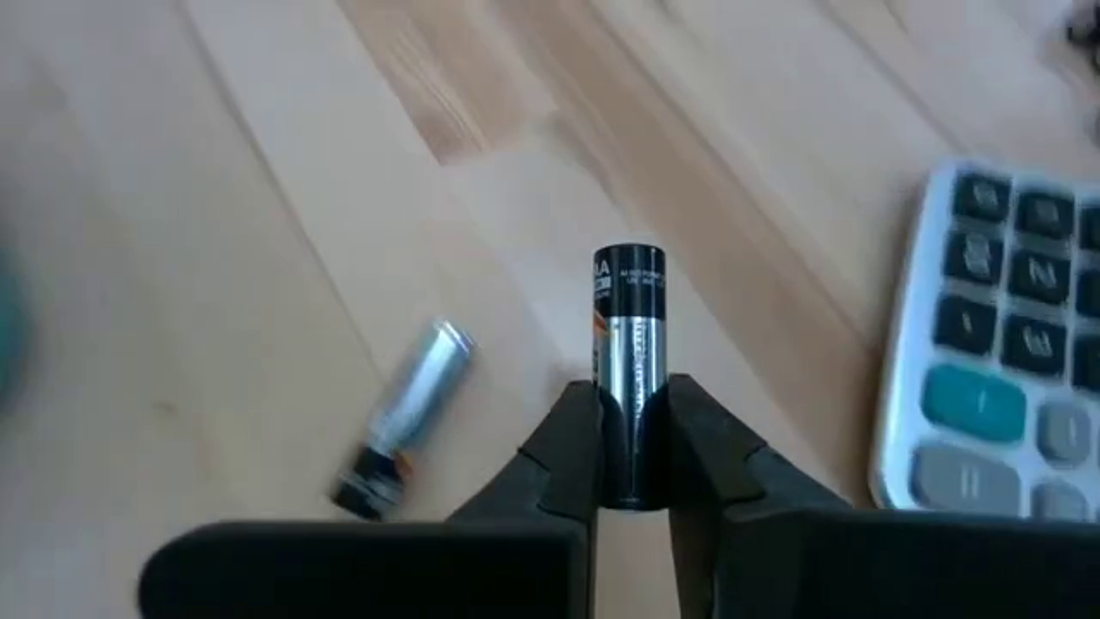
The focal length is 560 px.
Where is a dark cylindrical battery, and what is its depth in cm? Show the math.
Pixel: (631, 368)
Endpoints: (628, 244), (630, 509)
Apparent size = sqrt((630 - 628)^2 + (509 - 244)^2) = 265 px
Real size ≈ 4.4 cm
Distance = focal length * real size / apparent size = 560 * 4.4 / 265 = 9.3 cm
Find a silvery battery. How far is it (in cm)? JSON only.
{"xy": [408, 418], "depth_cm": 13.6}
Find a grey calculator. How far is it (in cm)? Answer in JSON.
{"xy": [997, 351], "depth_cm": 14.4}
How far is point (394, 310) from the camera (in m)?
0.152
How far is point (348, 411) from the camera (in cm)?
14.1
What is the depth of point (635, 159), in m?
0.176
